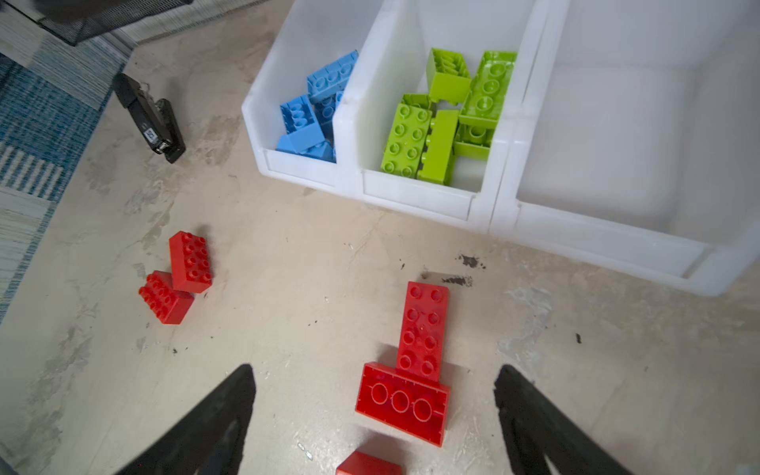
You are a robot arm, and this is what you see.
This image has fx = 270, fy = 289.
Prompt: Which side of the red lego at (191, 268) is the green lego at (484, 103) on, left or right?
Response: Right.

Prompt: Which edge of the image, left or right, is the gripper closer to than the red lego at (191, 268) is?
Response: Right.

Prompt: In top-left-origin pixel coordinates, is the y of the red lego at (191, 268) minus the y of the green lego at (484, 103) positive or negative?
Response: Positive.

